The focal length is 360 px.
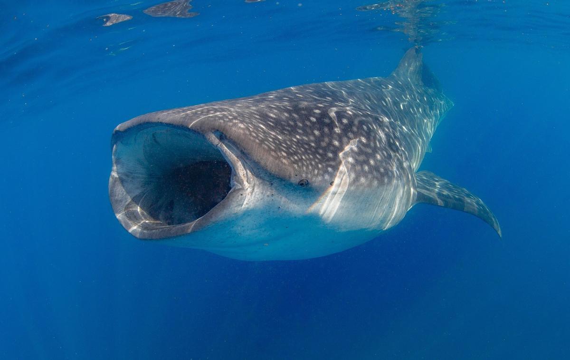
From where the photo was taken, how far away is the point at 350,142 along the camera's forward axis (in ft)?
11.1

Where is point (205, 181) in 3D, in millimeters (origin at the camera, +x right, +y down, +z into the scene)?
(-826, 15, 3777)

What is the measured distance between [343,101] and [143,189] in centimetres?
271

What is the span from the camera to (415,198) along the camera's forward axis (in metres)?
4.96

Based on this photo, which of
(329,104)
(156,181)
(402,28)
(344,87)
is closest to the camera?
(156,181)

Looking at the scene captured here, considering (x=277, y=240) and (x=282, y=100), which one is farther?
(x=282, y=100)

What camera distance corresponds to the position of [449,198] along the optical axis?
5715mm

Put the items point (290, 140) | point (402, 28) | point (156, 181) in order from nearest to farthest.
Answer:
point (290, 140)
point (156, 181)
point (402, 28)

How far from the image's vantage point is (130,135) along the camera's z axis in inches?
104

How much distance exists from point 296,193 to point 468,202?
4512 millimetres

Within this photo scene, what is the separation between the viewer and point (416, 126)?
6848 mm

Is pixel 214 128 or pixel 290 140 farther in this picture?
pixel 290 140

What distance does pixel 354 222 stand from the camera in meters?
3.51

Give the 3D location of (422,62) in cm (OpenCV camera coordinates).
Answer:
(449, -386, 1186)

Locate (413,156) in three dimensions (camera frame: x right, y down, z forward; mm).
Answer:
(2017, -373, 5676)

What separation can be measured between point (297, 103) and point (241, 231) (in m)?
1.56

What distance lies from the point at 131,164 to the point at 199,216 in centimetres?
79

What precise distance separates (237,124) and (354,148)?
1.38 meters

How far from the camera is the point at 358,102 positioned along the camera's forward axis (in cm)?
510

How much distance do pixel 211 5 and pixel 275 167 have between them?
14.3 metres

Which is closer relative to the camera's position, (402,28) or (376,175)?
(376,175)

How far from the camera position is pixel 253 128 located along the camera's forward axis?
2.46m

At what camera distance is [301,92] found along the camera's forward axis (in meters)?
4.44
